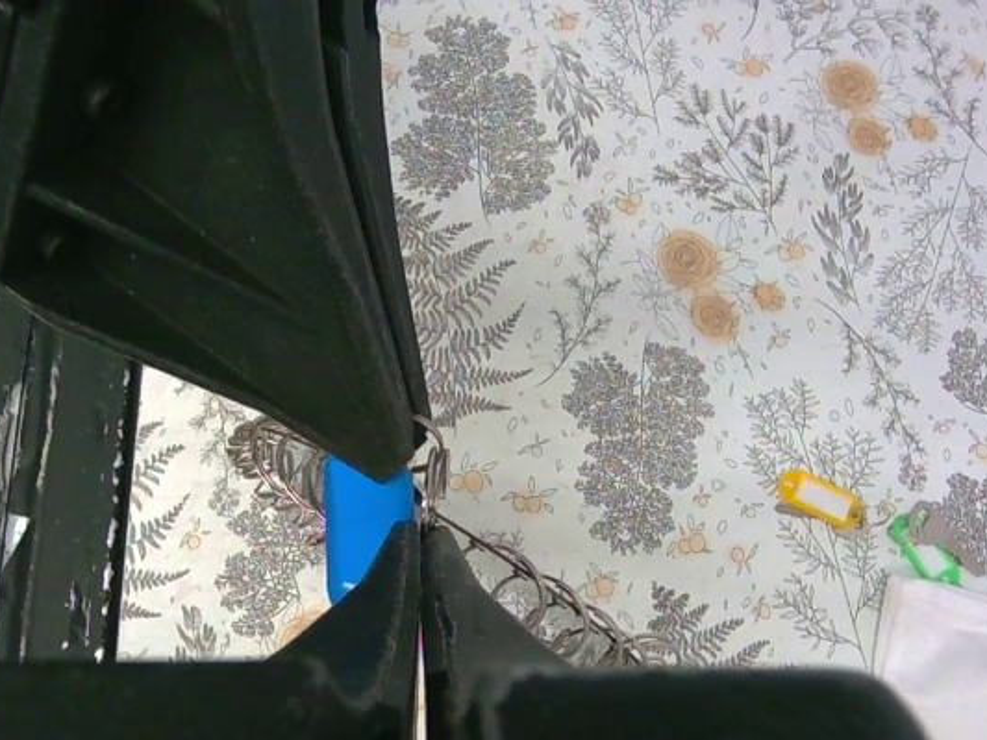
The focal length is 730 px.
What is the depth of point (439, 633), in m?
0.090
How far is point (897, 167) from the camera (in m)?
0.475
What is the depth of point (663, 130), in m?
0.477
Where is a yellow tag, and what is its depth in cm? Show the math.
Location: (804, 491)
Endpoints: (779, 479), (863, 519)
Size in the image = √((863 - 779)² + (519 - 479)²) = 93 px
Real size ≈ 5.2 cm
Distance from the camera = focal length · real size / size in the image = 730 · 5.2 / 93 = 40.8 cm
